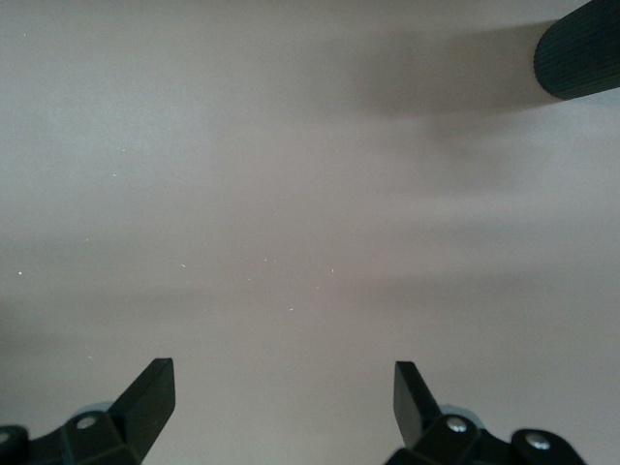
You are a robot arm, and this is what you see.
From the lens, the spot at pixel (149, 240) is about 0.495m away.
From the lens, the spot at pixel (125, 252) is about 0.498m away.
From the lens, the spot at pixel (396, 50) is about 0.453m away.
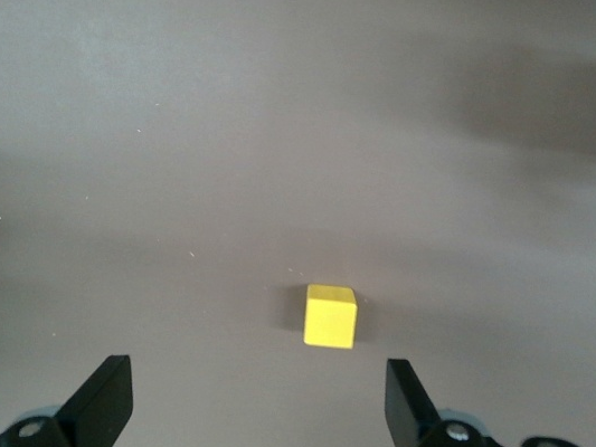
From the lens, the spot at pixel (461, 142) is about 0.451m away.
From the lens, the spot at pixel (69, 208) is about 0.473m away.
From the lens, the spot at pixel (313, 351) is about 0.501m away.
